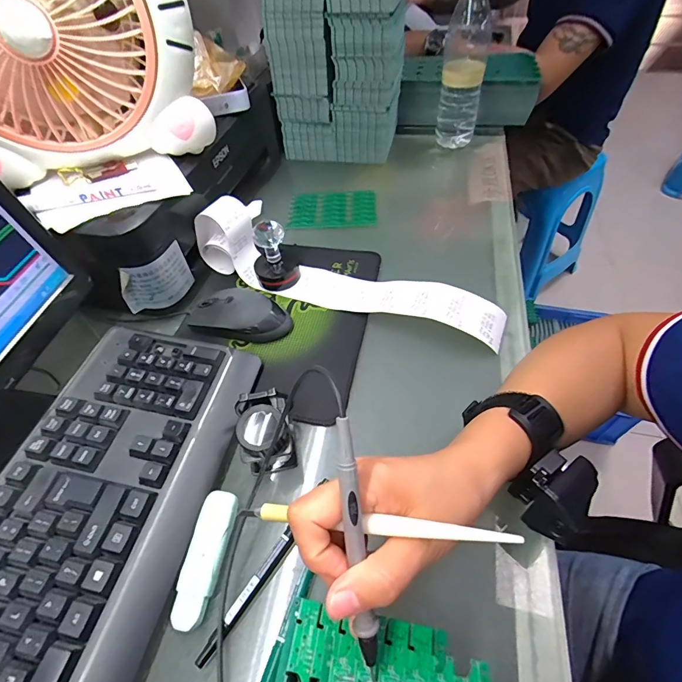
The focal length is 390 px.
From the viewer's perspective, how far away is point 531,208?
1.177m

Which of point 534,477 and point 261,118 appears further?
point 261,118

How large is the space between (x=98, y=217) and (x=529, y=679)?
0.501 metres

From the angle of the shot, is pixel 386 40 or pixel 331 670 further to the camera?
pixel 386 40

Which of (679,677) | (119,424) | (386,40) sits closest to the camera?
(679,677)

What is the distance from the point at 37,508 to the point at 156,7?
429 millimetres

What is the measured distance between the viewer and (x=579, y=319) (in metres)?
1.144

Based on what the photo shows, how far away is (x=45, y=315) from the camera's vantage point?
357 millimetres

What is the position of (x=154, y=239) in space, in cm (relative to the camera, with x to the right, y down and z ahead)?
(-19.1, -10.3, 39.9)

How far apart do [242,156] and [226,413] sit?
383 mm

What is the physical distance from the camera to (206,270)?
1.628ft

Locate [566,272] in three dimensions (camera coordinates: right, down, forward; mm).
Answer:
(799, -242, 1386)

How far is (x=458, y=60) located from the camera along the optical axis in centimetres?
58.4

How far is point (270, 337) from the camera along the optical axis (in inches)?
16.46

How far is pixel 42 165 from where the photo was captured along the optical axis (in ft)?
1.315

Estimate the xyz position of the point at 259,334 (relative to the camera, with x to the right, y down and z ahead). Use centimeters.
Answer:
(-8.7, -0.7, 41.4)

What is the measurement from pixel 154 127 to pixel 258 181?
0.718ft

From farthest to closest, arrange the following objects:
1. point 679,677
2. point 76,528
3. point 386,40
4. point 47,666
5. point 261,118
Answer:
1. point 261,118
2. point 386,40
3. point 76,528
4. point 47,666
5. point 679,677

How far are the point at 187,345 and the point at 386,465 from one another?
262 mm

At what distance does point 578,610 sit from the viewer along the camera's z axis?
16.86 inches

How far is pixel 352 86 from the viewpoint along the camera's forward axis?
57.8cm

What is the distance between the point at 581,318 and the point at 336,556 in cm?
118.7

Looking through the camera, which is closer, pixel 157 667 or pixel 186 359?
pixel 157 667
